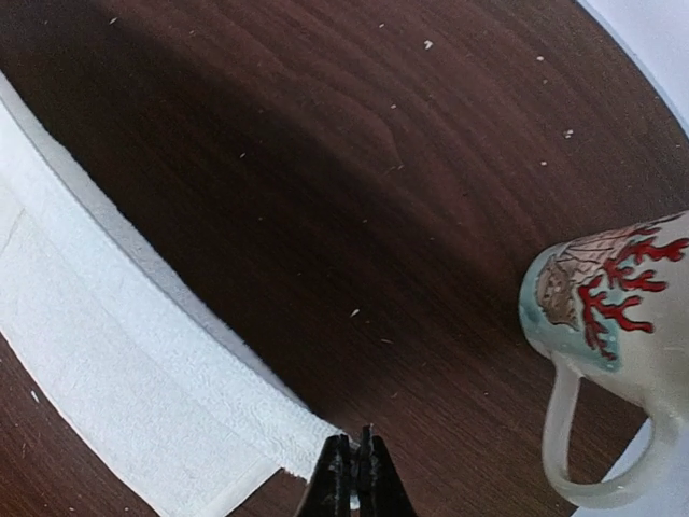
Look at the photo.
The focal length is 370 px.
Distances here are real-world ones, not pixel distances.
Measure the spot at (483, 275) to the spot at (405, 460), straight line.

12.0cm

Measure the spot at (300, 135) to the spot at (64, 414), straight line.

24.0cm

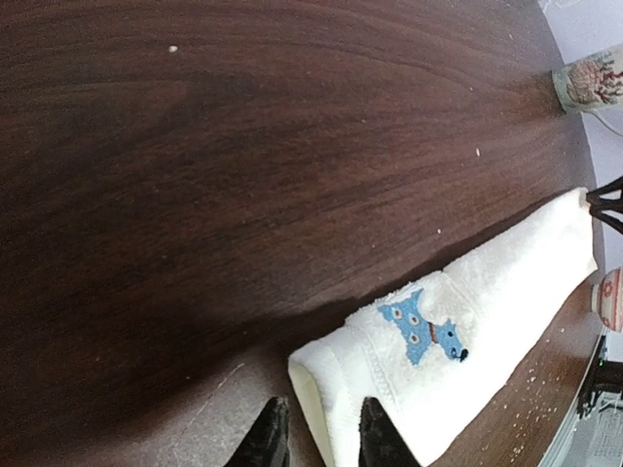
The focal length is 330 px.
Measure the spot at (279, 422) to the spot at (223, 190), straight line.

8.1cm

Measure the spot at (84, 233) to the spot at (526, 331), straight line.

27.0cm

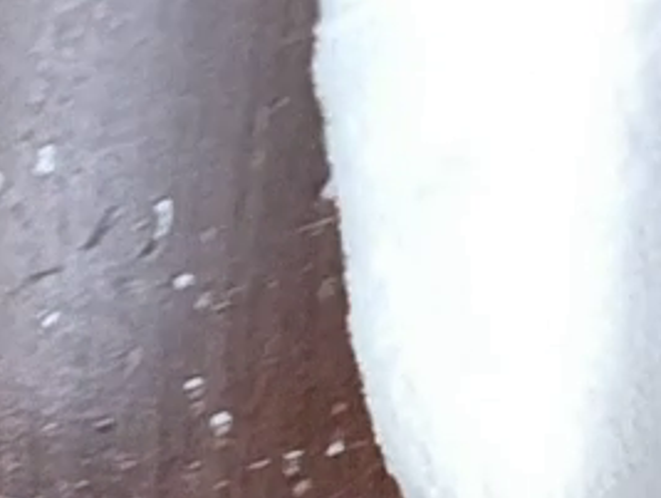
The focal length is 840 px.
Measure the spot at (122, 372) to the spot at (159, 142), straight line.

3.3cm

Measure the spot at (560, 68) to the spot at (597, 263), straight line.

2.0cm

